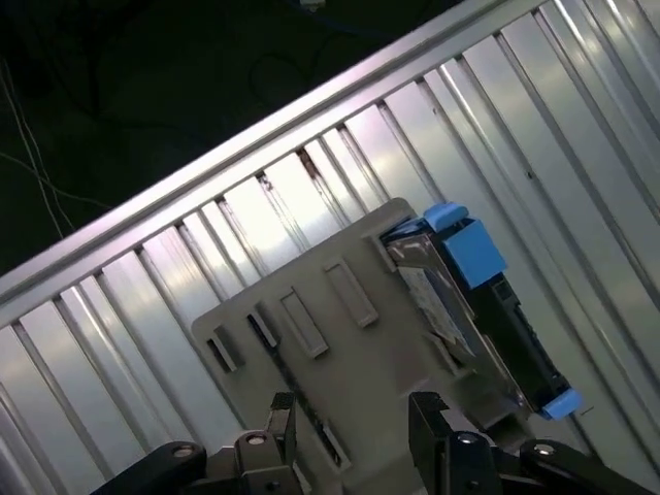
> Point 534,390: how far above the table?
Around 0.155 metres.
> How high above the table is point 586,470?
Around 0.250 metres.
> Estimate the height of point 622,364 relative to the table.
Around 0.000 metres.
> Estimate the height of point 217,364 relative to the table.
Around 0.030 metres.
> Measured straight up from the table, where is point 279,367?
Around 0.018 metres.
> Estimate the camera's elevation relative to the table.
Around 0.346 metres.
